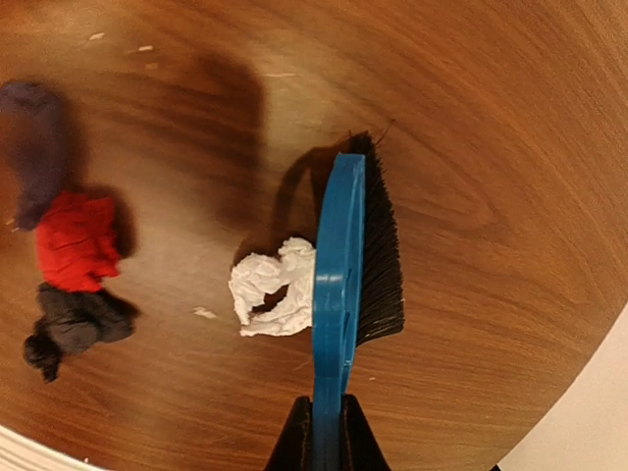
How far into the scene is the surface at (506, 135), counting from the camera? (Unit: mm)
It's 139 mm away.
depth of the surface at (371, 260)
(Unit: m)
Close to 0.130 m.
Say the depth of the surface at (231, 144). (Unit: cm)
It's roughly 11.8 cm from the lens.
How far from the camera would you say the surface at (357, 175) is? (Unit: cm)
The camera is 10.4 cm from the surface at (357, 175).
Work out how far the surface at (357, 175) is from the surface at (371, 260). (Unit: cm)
Best guess: 4.0 cm.
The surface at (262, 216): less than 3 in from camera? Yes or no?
No
